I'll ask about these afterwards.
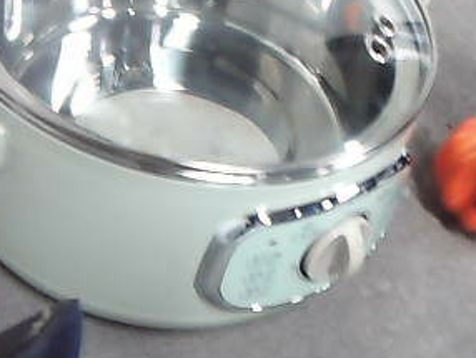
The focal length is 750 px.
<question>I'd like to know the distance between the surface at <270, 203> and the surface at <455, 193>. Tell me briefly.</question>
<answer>Around 7.7 in, point to point.</answer>
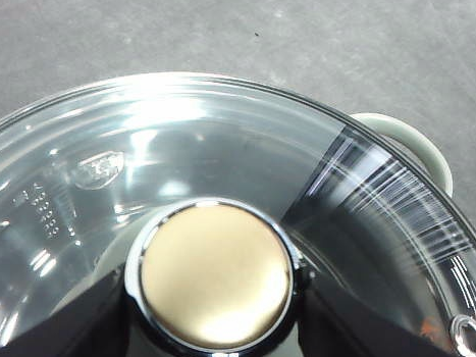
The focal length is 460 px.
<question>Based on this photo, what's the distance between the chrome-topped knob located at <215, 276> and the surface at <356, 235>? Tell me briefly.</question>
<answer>Best guess: 4.8 in.</answer>
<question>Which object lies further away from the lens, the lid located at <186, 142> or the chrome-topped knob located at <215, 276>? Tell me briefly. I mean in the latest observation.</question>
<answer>The lid, it's more distant.</answer>
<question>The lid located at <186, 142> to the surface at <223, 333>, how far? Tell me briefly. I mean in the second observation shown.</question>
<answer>They're about 5.0 in apart.</answer>
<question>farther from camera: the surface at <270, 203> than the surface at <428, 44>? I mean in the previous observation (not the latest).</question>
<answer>no</answer>
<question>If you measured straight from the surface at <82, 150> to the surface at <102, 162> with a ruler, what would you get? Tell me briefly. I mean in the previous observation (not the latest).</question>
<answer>roughly 0.4 in</answer>
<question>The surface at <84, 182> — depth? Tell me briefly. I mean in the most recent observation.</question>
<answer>Roughly 8.1 in.</answer>
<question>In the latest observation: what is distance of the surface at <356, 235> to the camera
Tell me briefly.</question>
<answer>The depth is 8.6 in.</answer>
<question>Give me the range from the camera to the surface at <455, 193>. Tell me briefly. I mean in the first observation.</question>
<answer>Its depth is about 18.7 in.</answer>
